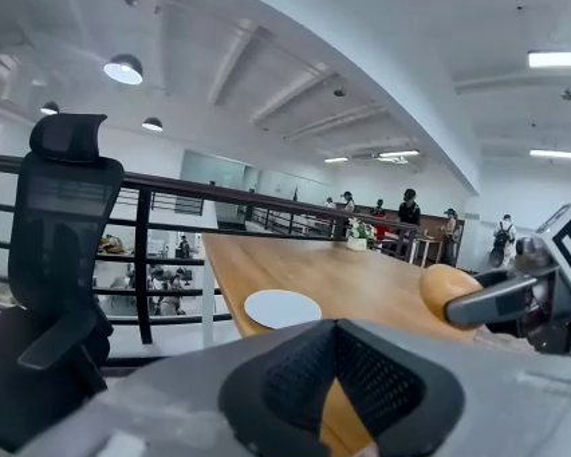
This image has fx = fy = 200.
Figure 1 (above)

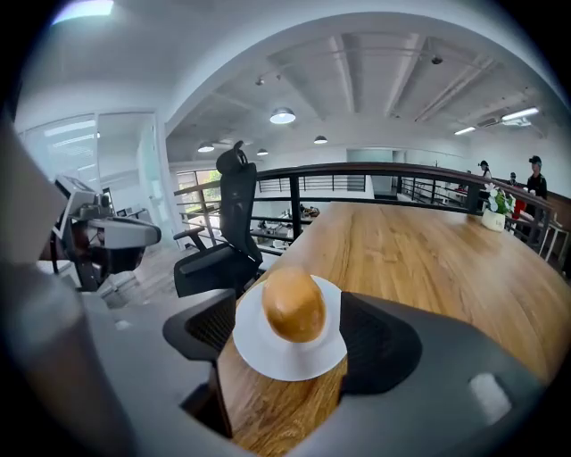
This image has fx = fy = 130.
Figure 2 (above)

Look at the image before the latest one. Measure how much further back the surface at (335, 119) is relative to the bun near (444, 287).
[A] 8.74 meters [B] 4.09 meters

B

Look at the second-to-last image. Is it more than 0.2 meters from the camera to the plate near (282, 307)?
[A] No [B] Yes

B

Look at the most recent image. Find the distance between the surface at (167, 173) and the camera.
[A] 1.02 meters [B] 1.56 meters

B

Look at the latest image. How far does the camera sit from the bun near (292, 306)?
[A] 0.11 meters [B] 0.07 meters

A

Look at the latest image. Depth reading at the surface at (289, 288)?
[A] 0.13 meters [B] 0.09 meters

A

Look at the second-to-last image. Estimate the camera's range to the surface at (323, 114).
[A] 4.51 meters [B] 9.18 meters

A

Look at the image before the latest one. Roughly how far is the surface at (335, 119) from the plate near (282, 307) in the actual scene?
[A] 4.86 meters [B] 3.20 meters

A

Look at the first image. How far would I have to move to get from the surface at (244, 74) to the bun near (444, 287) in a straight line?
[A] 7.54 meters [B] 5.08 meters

B

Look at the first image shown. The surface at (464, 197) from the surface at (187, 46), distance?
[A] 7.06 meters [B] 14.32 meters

A

